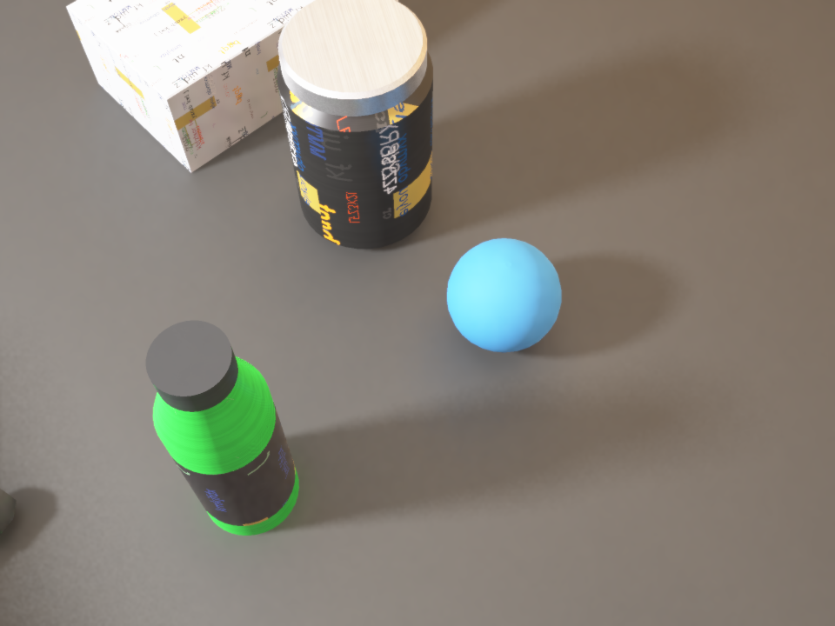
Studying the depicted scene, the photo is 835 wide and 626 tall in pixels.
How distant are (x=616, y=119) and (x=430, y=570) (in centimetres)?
29.2

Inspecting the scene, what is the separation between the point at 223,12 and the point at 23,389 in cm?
23.0

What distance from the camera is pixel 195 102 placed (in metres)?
0.502

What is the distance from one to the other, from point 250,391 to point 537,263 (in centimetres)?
16.2

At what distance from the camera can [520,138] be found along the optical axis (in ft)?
1.805

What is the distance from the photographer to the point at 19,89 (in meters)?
0.572

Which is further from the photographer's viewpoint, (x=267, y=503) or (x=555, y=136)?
(x=555, y=136)

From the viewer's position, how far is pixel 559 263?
1.659 feet

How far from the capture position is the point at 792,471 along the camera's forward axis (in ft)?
1.461

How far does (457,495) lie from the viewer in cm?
44.0

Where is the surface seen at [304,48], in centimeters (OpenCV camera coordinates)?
(-5.1, -12.0, 42.1)

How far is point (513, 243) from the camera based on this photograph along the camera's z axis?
0.449m

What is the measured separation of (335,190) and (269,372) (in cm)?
9.8

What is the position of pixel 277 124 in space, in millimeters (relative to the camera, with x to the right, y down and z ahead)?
(-84, -113, 557)

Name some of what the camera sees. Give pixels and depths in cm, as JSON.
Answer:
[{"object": "jar", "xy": [358, 118], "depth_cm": 42.1}]

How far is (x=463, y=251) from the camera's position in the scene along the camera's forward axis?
51.0cm

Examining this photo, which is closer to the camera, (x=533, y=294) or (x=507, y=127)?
(x=533, y=294)

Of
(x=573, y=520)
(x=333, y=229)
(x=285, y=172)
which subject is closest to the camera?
(x=573, y=520)
